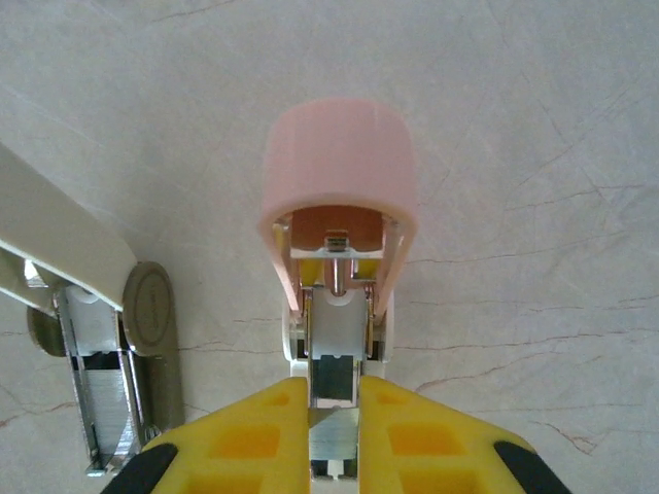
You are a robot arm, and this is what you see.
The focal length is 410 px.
the counter @ (515, 124) camera distance: 113mm
the surface at (206, 72) z-depth: 115mm
the surface at (48, 413)/the white stapler @ (62, 248) farther from lens: The surface at (48, 413)
the surface at (131, 211) z-depth: 121mm
